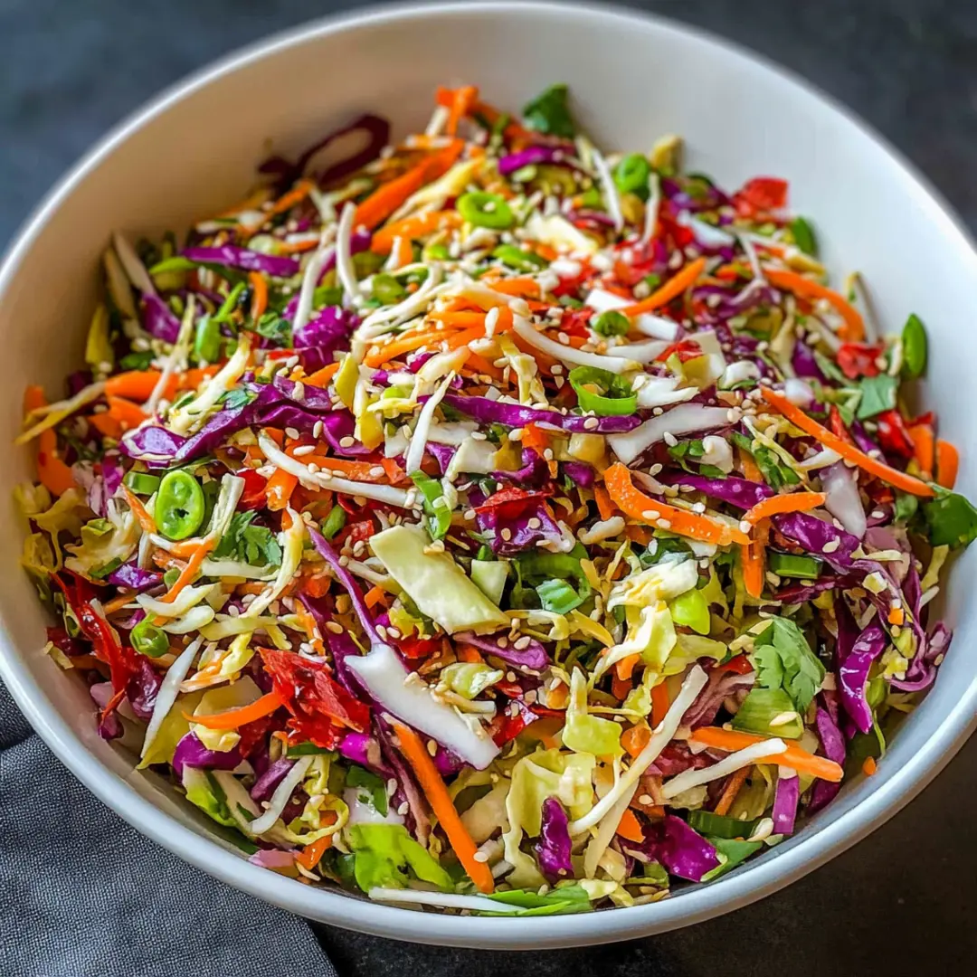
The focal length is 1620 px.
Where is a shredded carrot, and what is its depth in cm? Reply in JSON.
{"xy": [442, 807], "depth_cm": 39.9}
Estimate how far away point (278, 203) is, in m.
0.520
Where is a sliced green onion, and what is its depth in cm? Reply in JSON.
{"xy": [721, 825], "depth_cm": 40.4}
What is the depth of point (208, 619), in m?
0.410
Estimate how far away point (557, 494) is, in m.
0.419
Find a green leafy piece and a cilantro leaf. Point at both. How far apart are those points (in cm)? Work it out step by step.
Green leafy piece: at (547, 901), depth ≈ 38.8 cm
Cilantro leaf: at (788, 662), depth ≈ 40.9 cm
Offset in the image plane ≈ 8.2 cm
Depth offset = 40.9 − 38.8 = 2.1 cm
Total distance = √(offset in the image plane² + depth offset²) = √(8.2² + 2.1²) = 8.5 cm
